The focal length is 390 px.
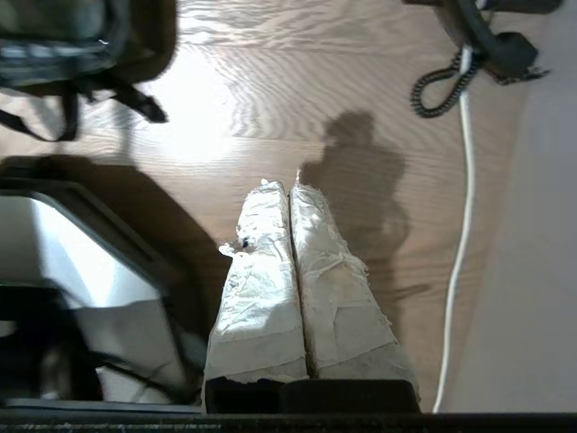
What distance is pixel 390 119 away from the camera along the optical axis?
62.8cm

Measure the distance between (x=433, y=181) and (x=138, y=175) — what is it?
0.49 m

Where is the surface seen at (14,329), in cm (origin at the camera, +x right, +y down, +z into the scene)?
(-31.7, 13.1, 41.7)

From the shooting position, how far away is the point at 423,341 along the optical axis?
30.00 inches

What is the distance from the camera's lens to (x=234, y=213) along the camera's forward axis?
2.138 feet

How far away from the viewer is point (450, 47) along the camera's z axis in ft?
1.99

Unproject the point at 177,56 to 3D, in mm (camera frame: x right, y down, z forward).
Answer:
(-170, -242, 573)

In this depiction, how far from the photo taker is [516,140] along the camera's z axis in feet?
2.14

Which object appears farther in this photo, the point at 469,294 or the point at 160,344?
the point at 469,294

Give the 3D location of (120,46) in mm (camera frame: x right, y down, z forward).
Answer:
(-191, -194, 424)

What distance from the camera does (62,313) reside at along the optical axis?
1.367 feet

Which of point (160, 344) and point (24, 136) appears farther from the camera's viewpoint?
point (24, 136)

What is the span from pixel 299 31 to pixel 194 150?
0.24 metres

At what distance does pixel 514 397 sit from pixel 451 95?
472 mm

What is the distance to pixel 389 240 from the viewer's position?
0.69 meters

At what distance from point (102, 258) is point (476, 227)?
605 mm

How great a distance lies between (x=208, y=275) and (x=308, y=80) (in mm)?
365

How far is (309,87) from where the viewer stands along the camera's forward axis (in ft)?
1.98

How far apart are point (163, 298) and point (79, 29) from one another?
1.046 feet

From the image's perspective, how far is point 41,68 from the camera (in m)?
0.43

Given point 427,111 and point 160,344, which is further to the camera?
point 427,111
